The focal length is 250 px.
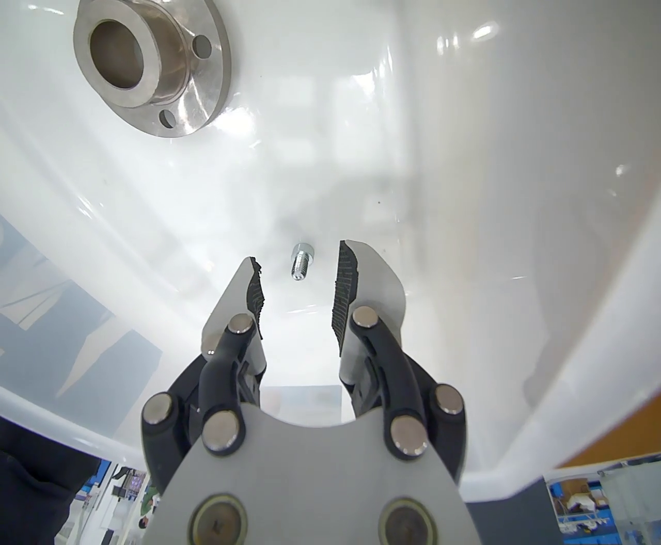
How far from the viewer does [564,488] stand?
3.80 metres
